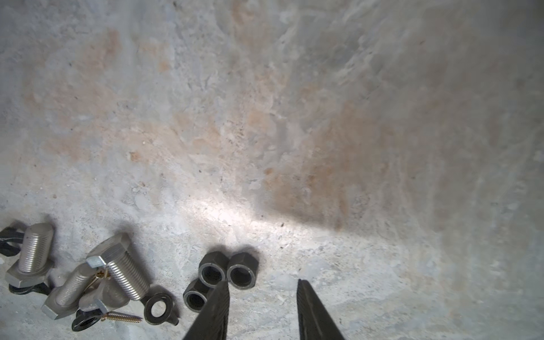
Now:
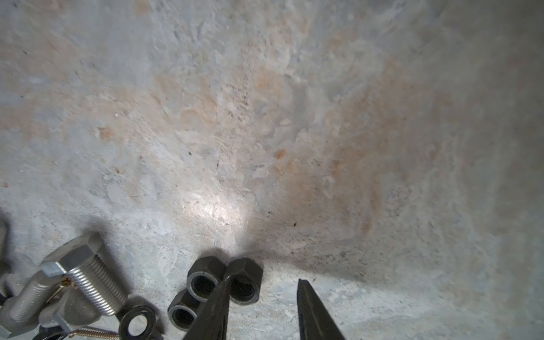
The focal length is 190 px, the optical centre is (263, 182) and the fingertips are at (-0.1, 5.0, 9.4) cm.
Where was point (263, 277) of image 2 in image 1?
[259, 268]
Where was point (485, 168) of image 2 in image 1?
[423, 180]
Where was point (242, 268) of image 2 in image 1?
[241, 261]
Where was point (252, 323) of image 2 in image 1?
[251, 306]
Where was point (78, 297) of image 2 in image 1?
[111, 285]
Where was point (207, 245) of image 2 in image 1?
[214, 242]
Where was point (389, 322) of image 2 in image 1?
[361, 303]
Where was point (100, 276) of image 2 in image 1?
[129, 268]
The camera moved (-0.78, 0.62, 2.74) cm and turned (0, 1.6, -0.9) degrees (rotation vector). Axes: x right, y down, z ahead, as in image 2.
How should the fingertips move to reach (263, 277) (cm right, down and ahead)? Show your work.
In image 1: (259, 268)
Lens distortion: small
With the camera's turn undone = (259, 268) rotated by (0, -1.6, 0.9) degrees = (252, 268)
Disparity in x = 252 - 263 = -11 px
Pixels from centre = 252 - 263 = -11 px
Depth = (focal length · move right - pixels from centre · move ahead) / disparity = (190 · (-0.78) - (-11) · 2.74) / (-11) = (-148.2 - (-30.14)) / (-11) = -118.06 / (-11) = 10.7 cm
Right of the camera ≈ 0.0 cm
Down from the camera ≈ 5.0 cm
From the fingertips = (right, down, depth) - fingertips = (0.0, 5.0, 10.7) - (-0.1, 5.0, 9.4) = (0.1, 0.0, 1.3) cm
Between the fingers? maybe
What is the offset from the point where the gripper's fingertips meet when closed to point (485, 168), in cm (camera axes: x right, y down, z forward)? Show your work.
In image 1: (423, 180)
Lens distortion: small
With the camera's turn undone = (423, 180) rotated by (0, -1.6, 0.9) degrees = (414, 182)
Disparity in x = 414 - 485 = -71 px
Pixels from centre = 414 - 263 = 151 px
Depth = (focal length · move right - pixels from centre · move ahead) / disparity = (190 · (-0.78) - 151 · 2.74) / (-71) = (-148.2 - 413.74) / (-71) = -561.94 / (-71) = 7.9 cm
Right of the camera = (x - centre x) · depth / focal length = (485 - 263) · 7.9 / 190 = 9.2 cm
Down from the camera = (y - centre y) · depth / focal length = (168 - 182) · 7.9 / 190 = -0.6 cm
From the fingertips = (right, down, depth) - fingertips = (9.2, -0.6, 7.9) - (-0.1, 5.0, 9.4) = (9.3, -5.6, -1.5) cm
Between the fingers? no
